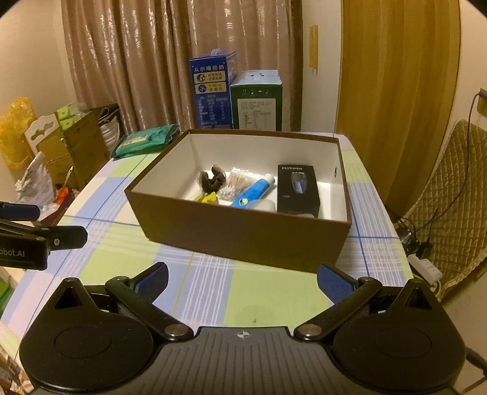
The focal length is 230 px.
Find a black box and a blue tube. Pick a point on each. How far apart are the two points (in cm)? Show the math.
Black box: at (298, 196), depth ≈ 41.1 cm
Blue tube: at (257, 190), depth ≈ 47.3 cm
Difference across the image ≈ 7.3 cm
Depth difference = 47.3 − 41.1 = 6.2 cm
Distance = √(difference across the image² + depth difference²) = √(7.3² + 6.2²) = 9.6 cm
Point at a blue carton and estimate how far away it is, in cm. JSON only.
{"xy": [213, 73], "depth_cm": 47.7}
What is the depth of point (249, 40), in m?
1.15
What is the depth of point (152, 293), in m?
0.10
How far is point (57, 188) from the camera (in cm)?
101.0
